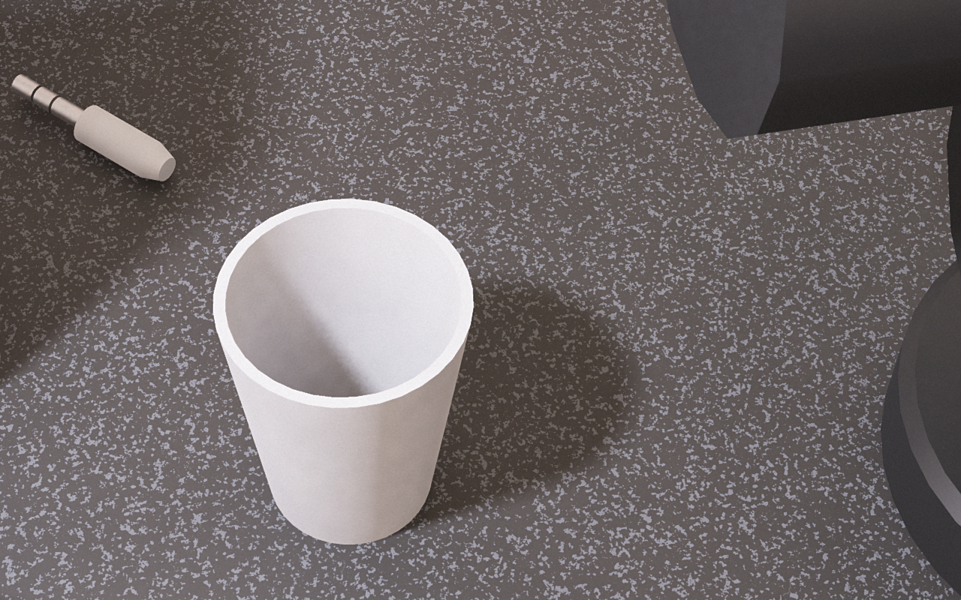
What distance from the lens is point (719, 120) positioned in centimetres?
48.6

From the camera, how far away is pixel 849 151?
2.253ft

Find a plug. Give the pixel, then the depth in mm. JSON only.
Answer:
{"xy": [103, 132], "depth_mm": 667}

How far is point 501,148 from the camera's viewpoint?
68.3 centimetres

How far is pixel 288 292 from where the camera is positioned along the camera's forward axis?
1.886ft

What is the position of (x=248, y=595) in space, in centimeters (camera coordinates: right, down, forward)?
(-6.4, 8.1, 58.5)

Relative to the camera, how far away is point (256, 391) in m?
0.531

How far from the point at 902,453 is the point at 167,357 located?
215 millimetres

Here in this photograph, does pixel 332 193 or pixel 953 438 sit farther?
pixel 332 193

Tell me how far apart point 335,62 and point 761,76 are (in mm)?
279

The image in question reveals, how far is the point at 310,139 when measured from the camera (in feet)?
2.242

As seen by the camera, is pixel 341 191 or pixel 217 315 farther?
pixel 341 191

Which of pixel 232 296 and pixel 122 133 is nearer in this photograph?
pixel 232 296

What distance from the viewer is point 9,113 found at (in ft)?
2.253

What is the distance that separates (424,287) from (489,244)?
0.094 meters

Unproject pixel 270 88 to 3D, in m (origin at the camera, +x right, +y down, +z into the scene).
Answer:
(-0.069, -0.069, 0.696)

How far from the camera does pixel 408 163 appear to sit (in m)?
0.678

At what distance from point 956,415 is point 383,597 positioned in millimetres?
165
